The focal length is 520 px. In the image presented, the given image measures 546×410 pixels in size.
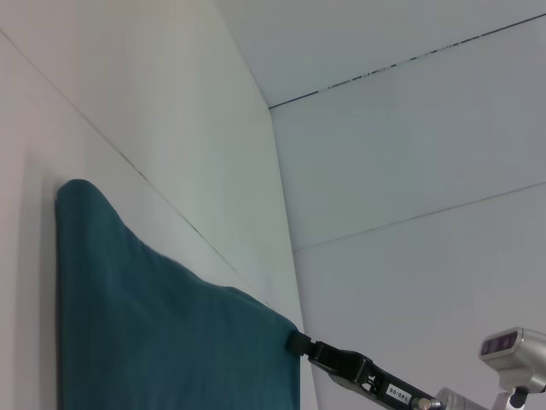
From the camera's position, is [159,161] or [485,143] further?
[485,143]

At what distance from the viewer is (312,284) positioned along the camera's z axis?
3.297 ft

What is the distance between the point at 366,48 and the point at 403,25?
87 millimetres

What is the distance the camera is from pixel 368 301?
95.0cm

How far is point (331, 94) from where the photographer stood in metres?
1.20

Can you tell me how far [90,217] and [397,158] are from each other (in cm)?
81.6

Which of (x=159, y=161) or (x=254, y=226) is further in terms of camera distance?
(x=254, y=226)

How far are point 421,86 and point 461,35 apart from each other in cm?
14.3

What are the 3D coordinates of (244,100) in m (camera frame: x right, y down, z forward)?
(-0.045, -0.210, 1.008)

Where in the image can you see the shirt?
(153, 333)

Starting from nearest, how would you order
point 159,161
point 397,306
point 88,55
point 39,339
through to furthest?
point 39,339 → point 88,55 → point 159,161 → point 397,306

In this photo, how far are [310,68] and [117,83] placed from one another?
2.421 feet

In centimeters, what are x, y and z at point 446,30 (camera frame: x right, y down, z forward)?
(38.2, -38.0, 111.9)

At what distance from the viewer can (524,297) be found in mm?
861

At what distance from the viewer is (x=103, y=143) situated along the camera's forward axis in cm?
42.9

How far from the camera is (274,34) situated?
3.518 ft

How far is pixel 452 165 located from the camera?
1.01m

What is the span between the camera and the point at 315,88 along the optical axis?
1208 millimetres
